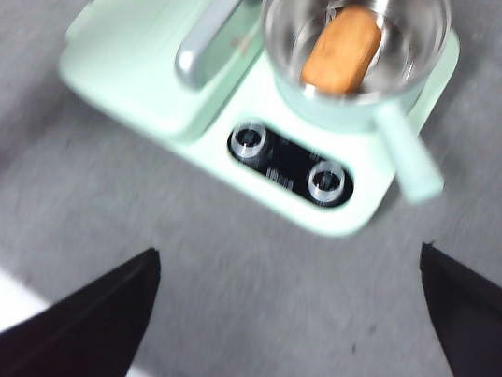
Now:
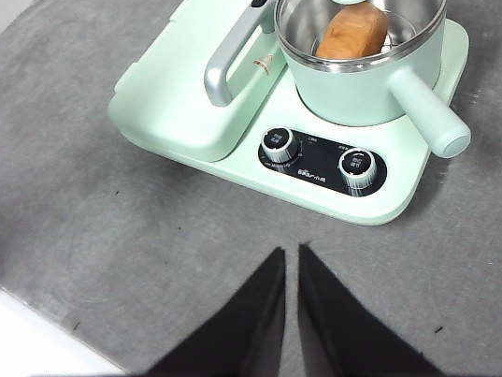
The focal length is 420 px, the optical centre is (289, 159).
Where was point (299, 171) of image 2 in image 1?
[268, 170]
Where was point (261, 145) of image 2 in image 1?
[231, 135]
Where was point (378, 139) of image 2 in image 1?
[349, 154]
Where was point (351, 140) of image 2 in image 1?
[322, 150]
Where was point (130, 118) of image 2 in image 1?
[87, 80]
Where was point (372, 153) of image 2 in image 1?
[342, 167]
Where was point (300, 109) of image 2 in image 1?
[276, 99]
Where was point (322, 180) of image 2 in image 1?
[290, 184]
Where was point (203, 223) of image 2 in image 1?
[162, 195]
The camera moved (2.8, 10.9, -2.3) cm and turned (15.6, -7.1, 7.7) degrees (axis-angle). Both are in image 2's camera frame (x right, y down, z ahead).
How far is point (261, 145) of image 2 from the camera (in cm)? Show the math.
Same point in image 1: (231, 135)
Lens distortion: small
With the camera's turn undone = (231, 135) rotated by (-15.6, 7.1, -7.7) degrees = (288, 255)
Parallax in y = 255 − 145 = 110 px
Pixels from centre = 255 − 159 = 96 px
Depth = (focal length × move down − pixels from centre × move ahead) ÷ parallax = (420 × 10.9 − 96 × (-2.3)) ÷ 110 = (4578 − (-220.8)) ÷ 110 = 4798.8 ÷ 110 = 43.6 cm
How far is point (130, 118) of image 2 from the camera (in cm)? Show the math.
Same point in image 1: (87, 80)
Lens distortion: small
With the camera's turn undone = (87, 80) rotated by (-15.6, 7.1, -7.7) degrees = (148, 219)
Parallax in y = 219 − 118 = 101 px
Pixels from centre = 219 − 159 = 60 px
Depth = (focal length × move down − pixels from centre × move ahead) ÷ parallax = (420 × 10.9 − 60 × (-2.3)) ÷ 101 = (4578 − (-138)) ÷ 101 = 4716 ÷ 101 = 46.7 cm
